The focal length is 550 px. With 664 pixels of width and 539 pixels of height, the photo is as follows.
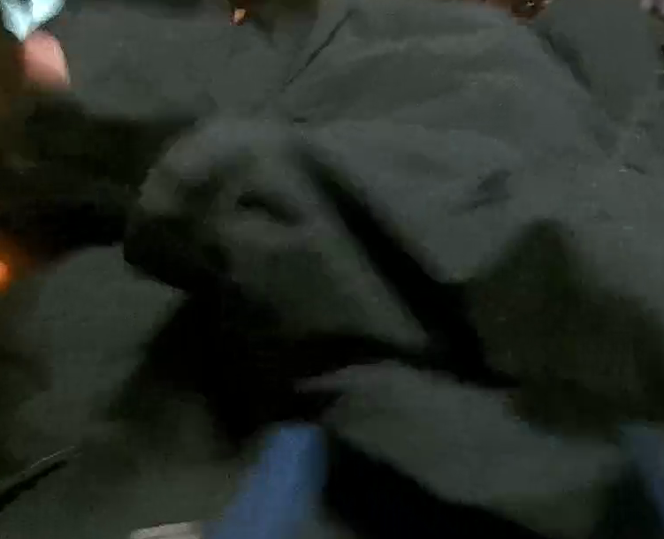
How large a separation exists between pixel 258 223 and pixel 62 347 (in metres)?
0.120

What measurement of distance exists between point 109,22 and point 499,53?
223 mm

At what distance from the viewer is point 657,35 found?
304 millimetres

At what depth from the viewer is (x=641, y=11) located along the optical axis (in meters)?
0.311

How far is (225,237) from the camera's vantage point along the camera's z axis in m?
0.140

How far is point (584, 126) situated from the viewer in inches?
9.98

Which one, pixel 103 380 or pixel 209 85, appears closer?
pixel 103 380

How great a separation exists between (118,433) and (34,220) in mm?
150

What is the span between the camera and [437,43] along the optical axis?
0.918ft

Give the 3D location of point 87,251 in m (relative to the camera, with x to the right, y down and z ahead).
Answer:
(-0.120, -0.009, 0.246)

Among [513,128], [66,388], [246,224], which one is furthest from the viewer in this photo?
[513,128]

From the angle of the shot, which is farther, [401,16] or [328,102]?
[401,16]

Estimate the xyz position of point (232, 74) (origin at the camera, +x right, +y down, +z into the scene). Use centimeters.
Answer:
(-6.0, -10.6, 28.6)

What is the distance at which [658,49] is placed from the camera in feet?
0.969

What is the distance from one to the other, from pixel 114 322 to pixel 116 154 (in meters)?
0.094

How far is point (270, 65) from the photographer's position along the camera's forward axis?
0.288 m

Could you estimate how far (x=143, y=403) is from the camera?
181 millimetres
